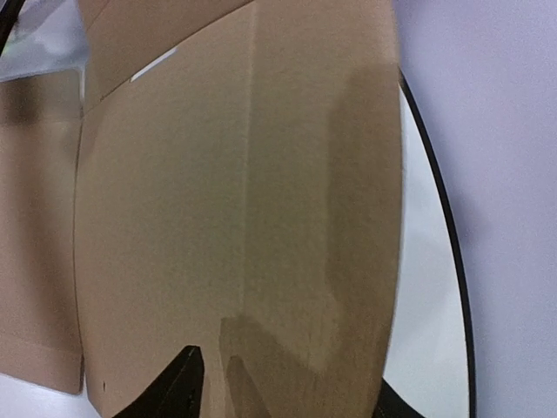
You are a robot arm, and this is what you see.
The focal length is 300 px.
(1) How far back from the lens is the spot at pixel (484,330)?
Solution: 14.2 in
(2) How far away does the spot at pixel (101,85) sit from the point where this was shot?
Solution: 8.2 in
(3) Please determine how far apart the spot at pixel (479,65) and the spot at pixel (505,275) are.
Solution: 11.9 in
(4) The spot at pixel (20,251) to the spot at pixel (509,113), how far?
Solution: 24.1 in
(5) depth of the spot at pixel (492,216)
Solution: 13.7 in
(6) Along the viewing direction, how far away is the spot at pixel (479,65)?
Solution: 12.7 in
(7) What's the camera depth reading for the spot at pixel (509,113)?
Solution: 11.5 in
